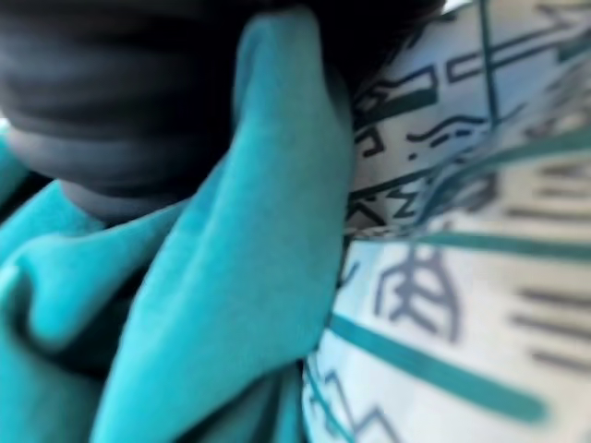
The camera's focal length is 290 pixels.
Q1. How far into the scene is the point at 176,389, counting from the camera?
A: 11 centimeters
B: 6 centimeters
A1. B

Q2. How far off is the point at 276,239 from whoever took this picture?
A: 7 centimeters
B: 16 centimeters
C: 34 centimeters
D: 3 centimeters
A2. A

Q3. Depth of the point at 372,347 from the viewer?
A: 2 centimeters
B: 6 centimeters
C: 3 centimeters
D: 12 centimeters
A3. B

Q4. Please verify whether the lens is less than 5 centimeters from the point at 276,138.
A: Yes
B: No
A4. B

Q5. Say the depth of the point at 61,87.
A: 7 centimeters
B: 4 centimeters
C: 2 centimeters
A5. A

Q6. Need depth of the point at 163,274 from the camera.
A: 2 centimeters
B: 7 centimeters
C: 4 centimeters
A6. B

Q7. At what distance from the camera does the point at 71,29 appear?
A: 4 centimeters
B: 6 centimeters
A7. B

